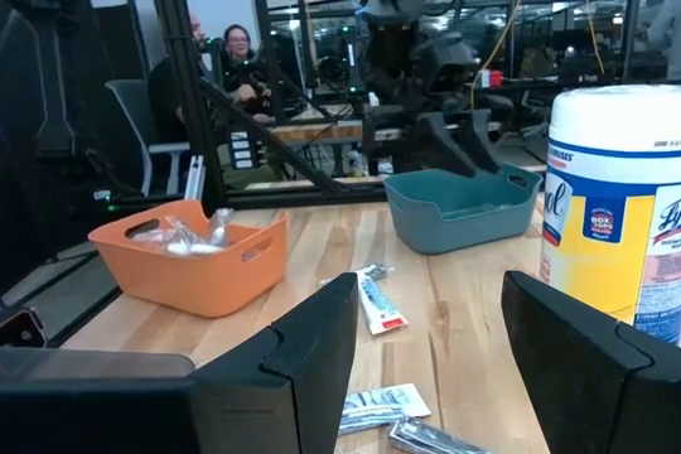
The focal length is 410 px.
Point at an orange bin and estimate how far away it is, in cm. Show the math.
Pixel: (204, 284)
Edges: (95, 244), (284, 270)
Size in the image = √((284 - 95)² + (270 - 244)²) = 191 px
Actual size ≈ 20.5 cm
Depth = focal length · actual size / size in the image = 410 · 20.5 / 191 = 44.0 cm
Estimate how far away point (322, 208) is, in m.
0.756
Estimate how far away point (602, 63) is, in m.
3.356
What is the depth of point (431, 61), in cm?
42.4
